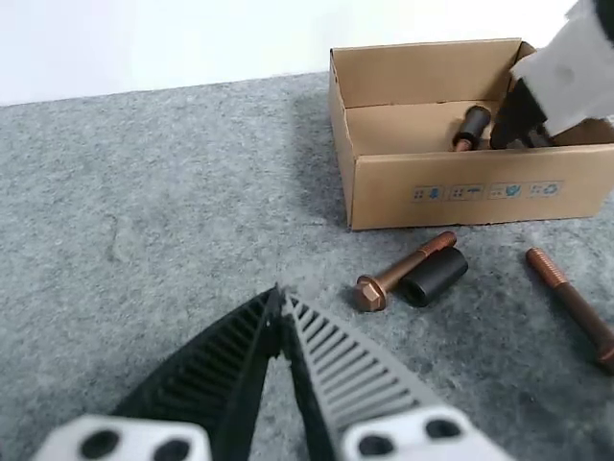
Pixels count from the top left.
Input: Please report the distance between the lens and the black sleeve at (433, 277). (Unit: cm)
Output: Depth: 22.0 cm.
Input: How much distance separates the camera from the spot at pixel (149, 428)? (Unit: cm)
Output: That's 7.3 cm.
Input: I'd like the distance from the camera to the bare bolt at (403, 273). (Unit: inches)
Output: Looks like 9.0 in.
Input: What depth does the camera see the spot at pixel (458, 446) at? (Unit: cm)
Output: Roughly 7.1 cm.
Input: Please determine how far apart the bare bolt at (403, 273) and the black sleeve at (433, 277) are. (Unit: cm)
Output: I'd say 1.6 cm.
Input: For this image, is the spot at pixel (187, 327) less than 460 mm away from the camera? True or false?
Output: True
